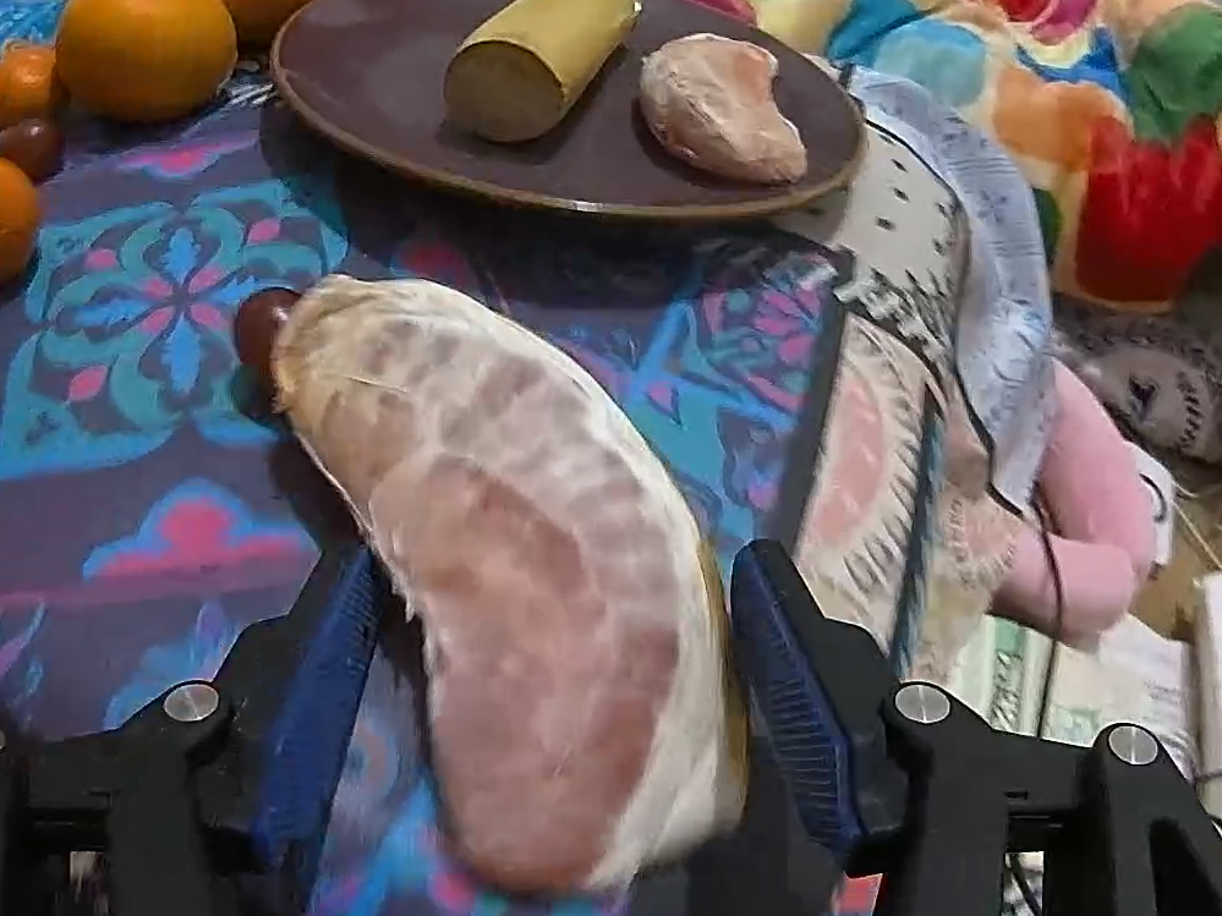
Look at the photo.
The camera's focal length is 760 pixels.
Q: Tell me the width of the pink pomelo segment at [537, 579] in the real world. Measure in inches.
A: 1.8 in.
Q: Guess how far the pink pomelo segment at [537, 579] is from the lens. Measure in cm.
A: 10.5 cm.
